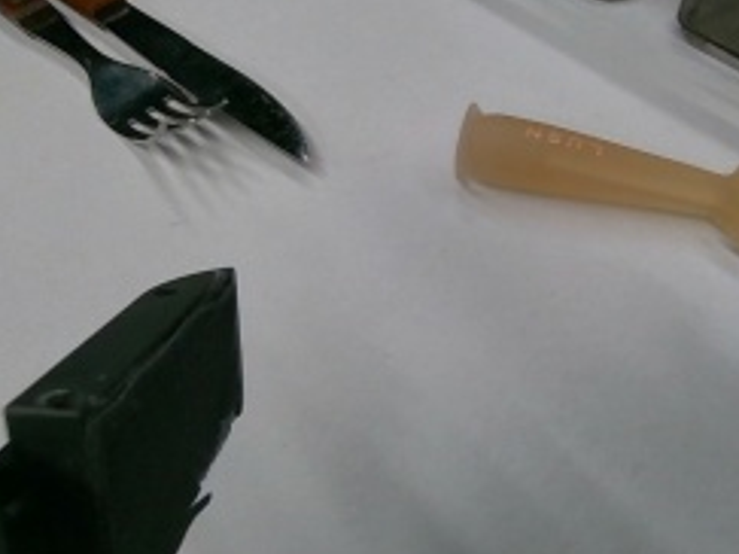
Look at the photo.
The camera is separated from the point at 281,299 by 164 millimetres.
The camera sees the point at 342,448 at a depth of 141 millimetres.
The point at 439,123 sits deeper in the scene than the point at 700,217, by 32 millimetres.
